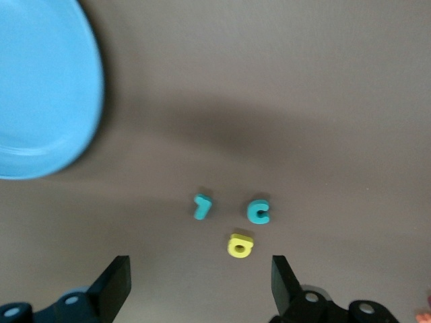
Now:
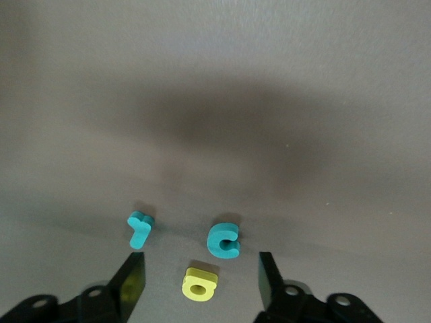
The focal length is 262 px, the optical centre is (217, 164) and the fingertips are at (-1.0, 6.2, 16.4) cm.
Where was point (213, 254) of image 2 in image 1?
[251, 221]
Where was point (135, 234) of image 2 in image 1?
[199, 209]
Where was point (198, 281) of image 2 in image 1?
[240, 242]
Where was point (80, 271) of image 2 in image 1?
[157, 238]
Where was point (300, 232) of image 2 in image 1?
[308, 204]
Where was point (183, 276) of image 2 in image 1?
[229, 239]
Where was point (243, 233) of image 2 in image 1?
[271, 206]
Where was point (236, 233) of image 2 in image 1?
[267, 205]
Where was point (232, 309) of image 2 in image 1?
[263, 263]
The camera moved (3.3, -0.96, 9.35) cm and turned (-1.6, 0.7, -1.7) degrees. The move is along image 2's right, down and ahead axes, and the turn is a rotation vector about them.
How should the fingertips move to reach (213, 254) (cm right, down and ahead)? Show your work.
Match in image 1: (251, 221)
Lens distortion: small
Without the rotation = (251, 221) rotated by (1.6, -0.7, 1.7) degrees = (246, 214)
Shift in y = 214 - 254 = -40 px
Pixels from centre = 214 - 164 = 50 px
Depth = (focal length * move down - pixels from centre * move ahead) / shift = (262 * (-0.96) - 50 * 9.35) / (-40) = (-251.52 - 467.5) / (-40) = -719.02 / (-40) = 18.0 cm
Right of the camera = (x - centre x) * depth / focal length = (213 - 217) * 18.0 / 262 = -0.3 cm
Down from the camera = (y - centre y) * depth / focal length = (254 - 164) * 18.0 / 262 = 6.2 cm
From the fingertips = (right, down, depth) - fingertips = (-0.3, 6.2, 18.0) - (-1.0, 6.2, 16.4) = (0.7, 0.0, 1.6) cm
Between the fingers? no
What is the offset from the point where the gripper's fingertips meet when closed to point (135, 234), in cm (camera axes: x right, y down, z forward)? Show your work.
Match in image 1: (199, 209)
Lens distortion: small
Without the rotation = (199, 209) rotated by (1.6, -0.7, 1.7) degrees = (195, 201)
Shift in x = 195 - 135 = 60 px
Pixels from centre = 195 - 217 = -22 px
Depth = (focal length * move right - pixels from centre * move ahead) / shift = (262 * 3.3 - (-22) * 9.35) / 60 = (864.6 - (-205.7)) / 60 = 1070.3 / 60 = 17.8 cm
Right of the camera = (x - centre x) * depth / focal length = (135 - 217) * 17.8 / 262 = -5.6 cm
Down from the camera = (y - centre y) * depth / focal length = (234 - 164) * 17.8 / 262 = 4.8 cm
From the fingertips = (right, down, depth) - fingertips = (-5.6, 4.8, 17.8) - (-1.0, 6.2, 16.4) = (-4.6, -1.4, 1.4) cm
Between the fingers? maybe
